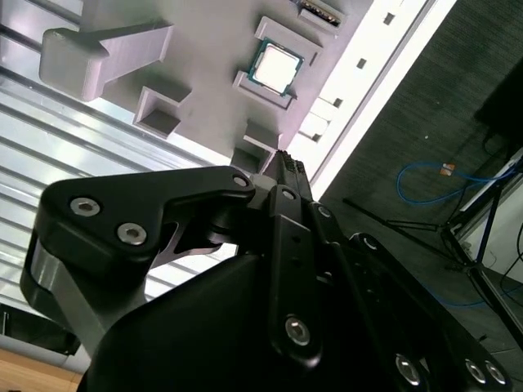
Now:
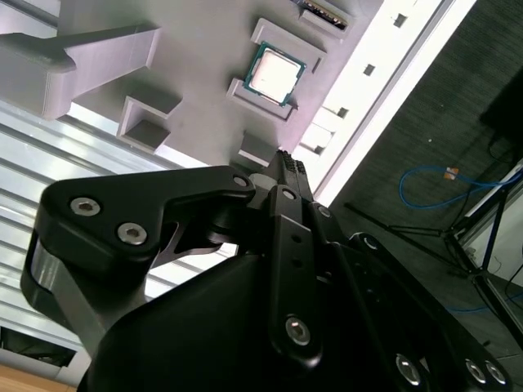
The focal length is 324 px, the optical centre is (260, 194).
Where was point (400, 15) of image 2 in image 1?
[388, 13]
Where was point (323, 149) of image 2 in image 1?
[320, 136]
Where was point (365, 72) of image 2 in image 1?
[358, 65]
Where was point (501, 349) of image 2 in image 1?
[497, 343]
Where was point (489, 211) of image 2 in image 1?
[485, 206]
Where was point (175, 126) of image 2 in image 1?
[185, 115]
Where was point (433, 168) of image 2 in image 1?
[430, 164]
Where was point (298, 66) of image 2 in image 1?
[297, 60]
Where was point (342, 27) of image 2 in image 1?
[336, 24]
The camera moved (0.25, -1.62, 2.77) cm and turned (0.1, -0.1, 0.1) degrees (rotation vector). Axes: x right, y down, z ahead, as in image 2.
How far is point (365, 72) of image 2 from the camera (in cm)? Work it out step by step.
In image 1: (358, 65)
Lens distortion: small
Without the rotation = (358, 65) rotated by (-0.1, 0.1, -0.1) degrees = (358, 65)
Parallax in x = 358 - 365 = -7 px, too small to triangulate
Depth by eye ≈ 26.4 cm
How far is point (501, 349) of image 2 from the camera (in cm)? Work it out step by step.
In image 1: (497, 343)
Lens distortion: small
Without the rotation = (497, 343) rotated by (-0.1, 0.1, -0.1) degrees = (498, 343)
Parallax in y = 343 - 349 = -6 px, too small to triangulate
Depth by eye ≈ 172.2 cm
